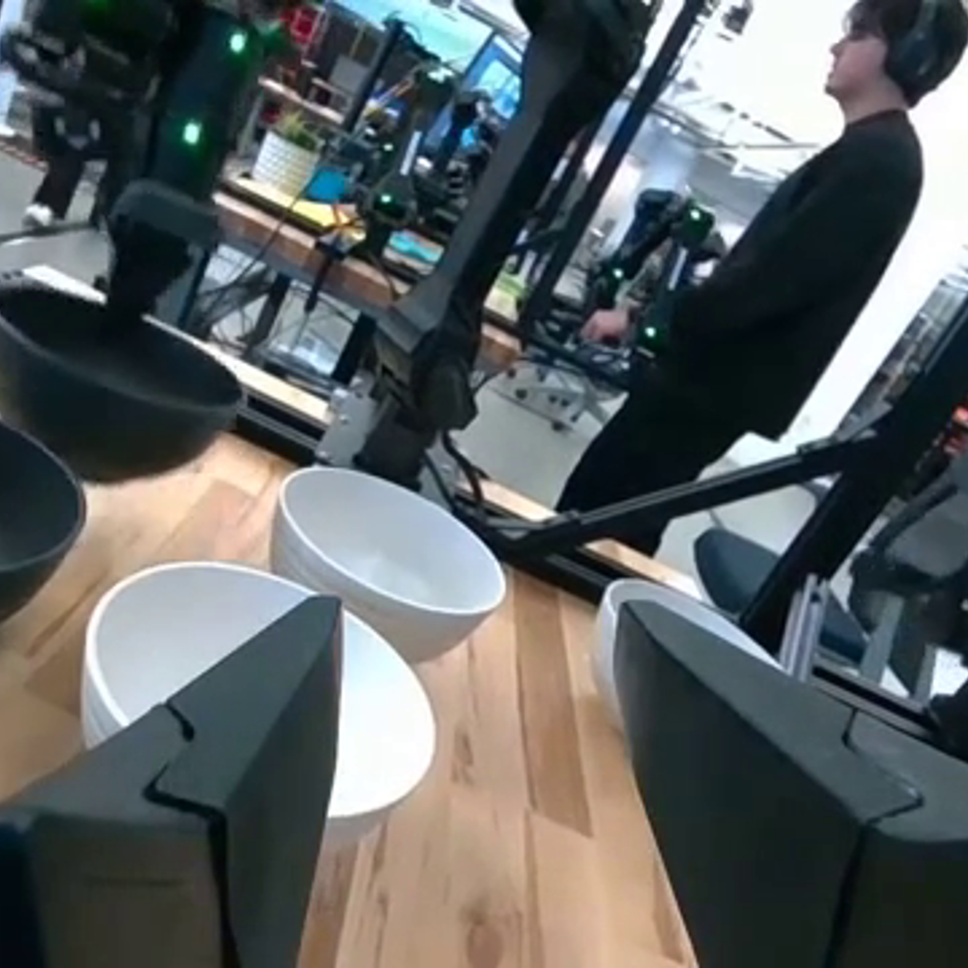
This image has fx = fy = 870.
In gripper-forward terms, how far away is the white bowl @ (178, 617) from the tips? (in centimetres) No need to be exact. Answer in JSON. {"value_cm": 27}
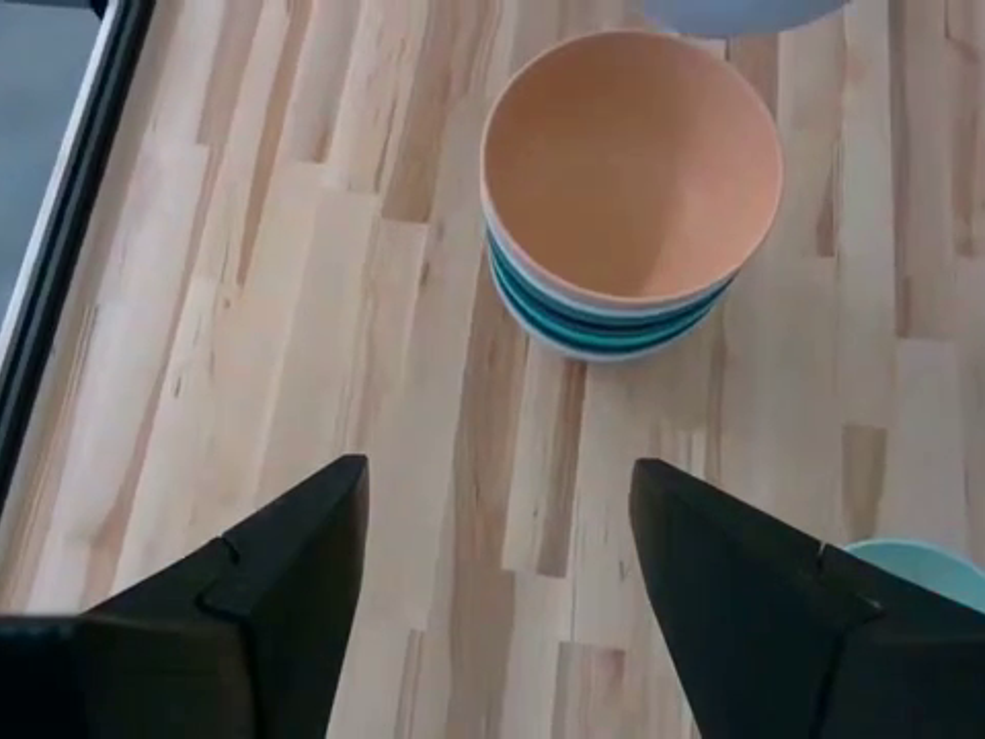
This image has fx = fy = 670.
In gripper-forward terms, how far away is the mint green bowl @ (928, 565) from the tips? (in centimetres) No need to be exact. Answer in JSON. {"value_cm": 22}
